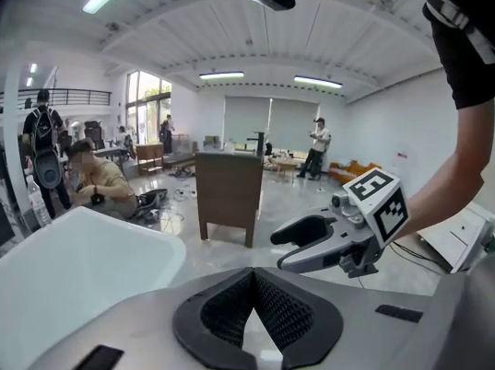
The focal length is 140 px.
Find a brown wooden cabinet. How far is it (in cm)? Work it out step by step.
Position in the image: (228, 191)
Endpoints: (198, 198), (260, 201)
Apparent size = sqrt((260 - 198)**2 + (201 - 198)**2) = 62 px
Actual size ~ 48.9 cm
Depth = focal length * actual size / apparent size = 140 * 48.9 / 62 = 110.4 cm
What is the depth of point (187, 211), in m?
1.663
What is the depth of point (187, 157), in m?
4.333
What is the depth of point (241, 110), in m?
4.614
